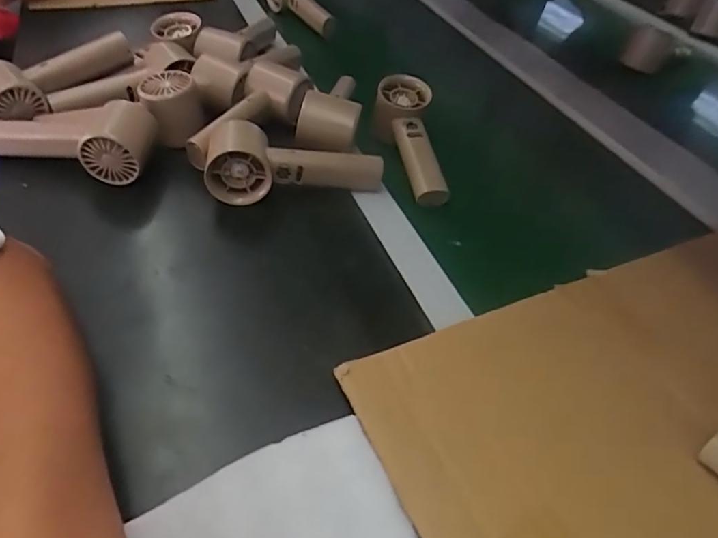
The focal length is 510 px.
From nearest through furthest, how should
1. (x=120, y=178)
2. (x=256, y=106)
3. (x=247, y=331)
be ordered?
1. (x=247, y=331)
2. (x=120, y=178)
3. (x=256, y=106)

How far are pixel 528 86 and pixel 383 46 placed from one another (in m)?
0.292

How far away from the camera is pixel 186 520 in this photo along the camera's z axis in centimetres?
26.4

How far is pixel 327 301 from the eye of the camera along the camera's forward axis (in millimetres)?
393

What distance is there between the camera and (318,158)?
46.7 cm

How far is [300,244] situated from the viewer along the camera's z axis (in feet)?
1.437

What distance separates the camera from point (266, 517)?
0.886 ft

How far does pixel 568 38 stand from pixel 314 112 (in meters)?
1.190

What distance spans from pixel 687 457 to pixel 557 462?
8.2 centimetres

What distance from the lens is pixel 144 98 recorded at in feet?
1.548

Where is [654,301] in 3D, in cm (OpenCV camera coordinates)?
(22.4, 2.5, 39.9)

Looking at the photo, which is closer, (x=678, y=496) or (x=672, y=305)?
(x=678, y=496)

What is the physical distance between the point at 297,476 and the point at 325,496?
0.018 metres

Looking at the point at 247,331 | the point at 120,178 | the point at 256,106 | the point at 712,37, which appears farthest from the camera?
the point at 712,37

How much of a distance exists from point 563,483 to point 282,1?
0.790 metres

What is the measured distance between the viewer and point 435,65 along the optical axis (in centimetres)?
85.1

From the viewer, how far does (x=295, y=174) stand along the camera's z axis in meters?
0.467

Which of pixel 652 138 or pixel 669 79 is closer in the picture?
pixel 652 138

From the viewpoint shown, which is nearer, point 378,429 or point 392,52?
point 378,429

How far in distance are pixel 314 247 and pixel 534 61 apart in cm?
66.6

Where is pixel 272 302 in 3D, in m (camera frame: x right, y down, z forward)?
(-0.066, 0.025, 0.390)

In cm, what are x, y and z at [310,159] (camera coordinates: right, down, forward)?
(-4.5, -9.9, 46.3)

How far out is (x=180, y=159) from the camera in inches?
19.87
